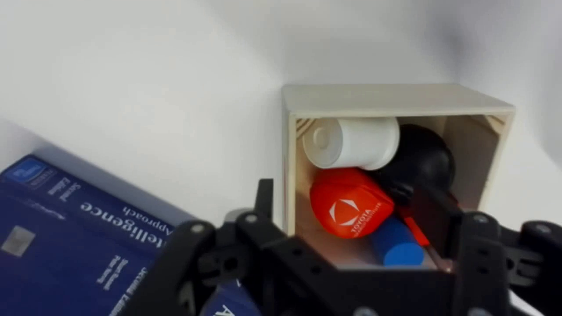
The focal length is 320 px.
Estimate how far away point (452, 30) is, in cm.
21.8
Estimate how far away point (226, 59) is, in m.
0.217
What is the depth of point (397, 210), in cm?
23.9
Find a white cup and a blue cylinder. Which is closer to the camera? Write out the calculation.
White cup: pixel (344, 141), depth: about 20.0 cm
Blue cylinder: pixel (398, 251), depth: about 22.1 cm
Compare the depths: 20.0 < 22.1
Closer: white cup
